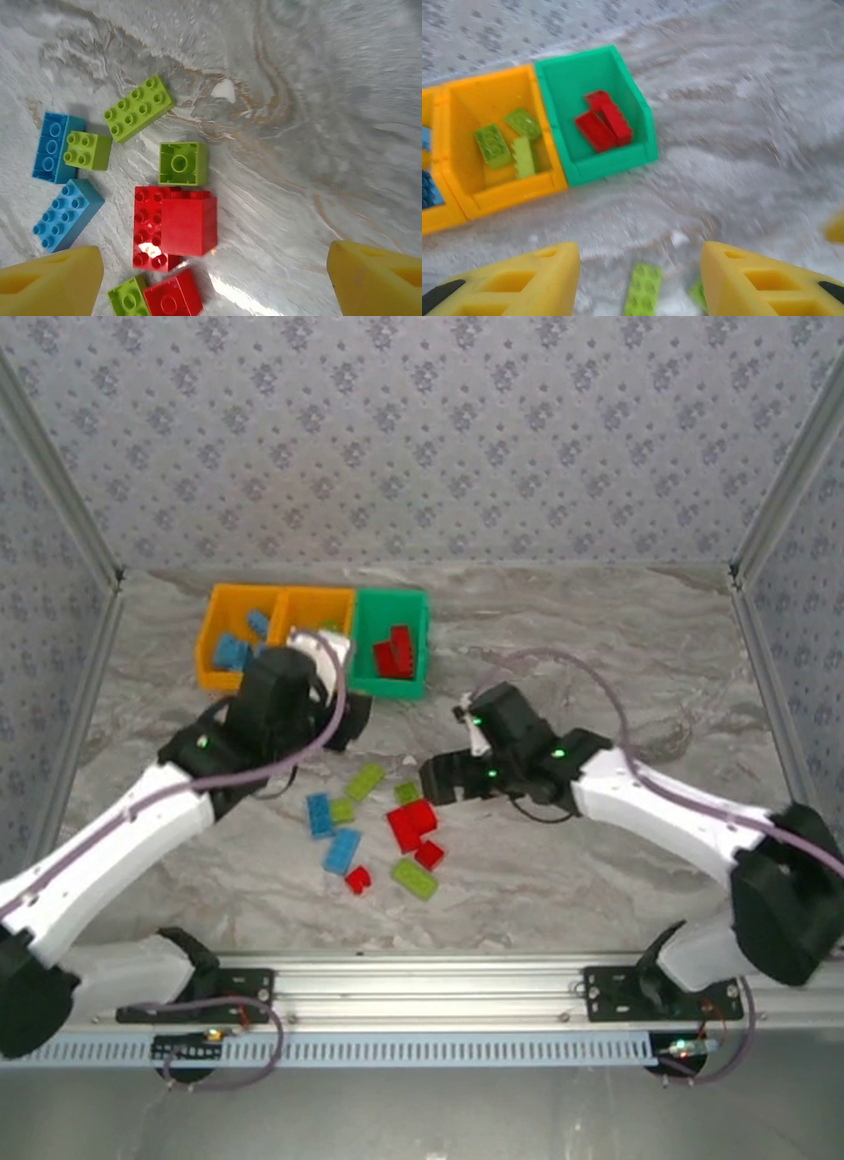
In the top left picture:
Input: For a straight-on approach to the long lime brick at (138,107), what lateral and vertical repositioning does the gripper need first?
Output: Roughly 2.5 in to the left and 0.7 in up.
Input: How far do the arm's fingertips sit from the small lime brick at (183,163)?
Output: Something like 4.5 in.
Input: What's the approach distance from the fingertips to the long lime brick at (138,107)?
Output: About 5.8 in along the axis.
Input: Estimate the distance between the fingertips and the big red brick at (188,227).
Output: 3.3 in away.
